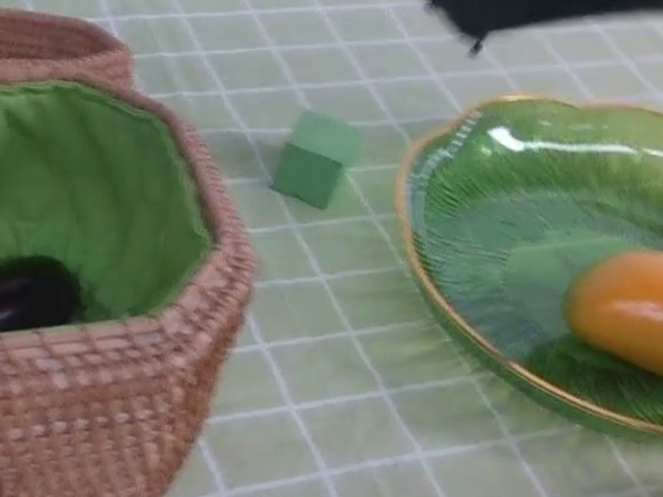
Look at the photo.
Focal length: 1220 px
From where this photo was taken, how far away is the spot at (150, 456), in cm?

43.2cm

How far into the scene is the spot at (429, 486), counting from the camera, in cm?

56.4cm

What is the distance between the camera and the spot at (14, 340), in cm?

38.6cm

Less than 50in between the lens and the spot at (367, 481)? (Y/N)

Y

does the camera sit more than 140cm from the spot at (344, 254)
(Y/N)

N

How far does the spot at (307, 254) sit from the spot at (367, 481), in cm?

14.5cm

